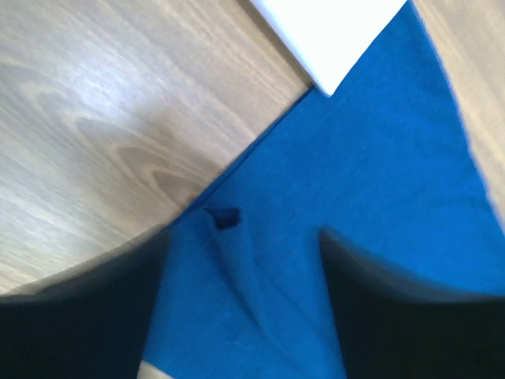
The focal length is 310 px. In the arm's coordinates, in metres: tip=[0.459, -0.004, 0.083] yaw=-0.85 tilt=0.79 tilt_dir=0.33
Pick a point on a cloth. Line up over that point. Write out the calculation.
Cloth: pixel (371, 162)
Where the gripper would land: (213, 208)
Offset right in the image: about 0.124 m
Offset up in the image: about 0.027 m
Image right, in the arm's axes = (cos(yaw), sin(yaw)) = (cos(-0.85), sin(-0.85)) = (0.660, -0.751)
Image up, in the arm's axes = (-sin(yaw), cos(yaw)) = (0.751, 0.660)
Move = offset right * image right + offset up * image up = 0.124 * (0.660, -0.751) + 0.027 * (0.751, 0.660) = (0.102, -0.075) m
Goal = tip + move = (0.459, -0.004) + (0.102, -0.075) = (0.561, -0.079) m
Length of the move = sqrt(0.102^2 + (-0.075)^2) = 0.127 m
Lined up before the move (within 0.02 m)? 0.127 >= 0.02, so no
